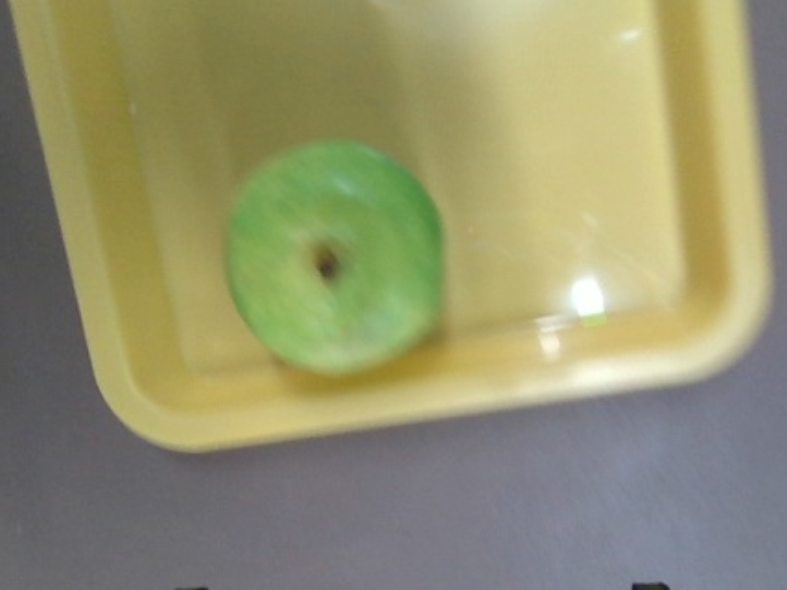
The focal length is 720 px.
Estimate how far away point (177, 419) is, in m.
0.276
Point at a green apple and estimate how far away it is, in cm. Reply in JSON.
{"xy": [336, 235], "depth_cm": 22.9}
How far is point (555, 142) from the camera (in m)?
0.290
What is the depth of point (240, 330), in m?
0.302
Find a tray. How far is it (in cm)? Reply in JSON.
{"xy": [540, 50], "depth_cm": 28.6}
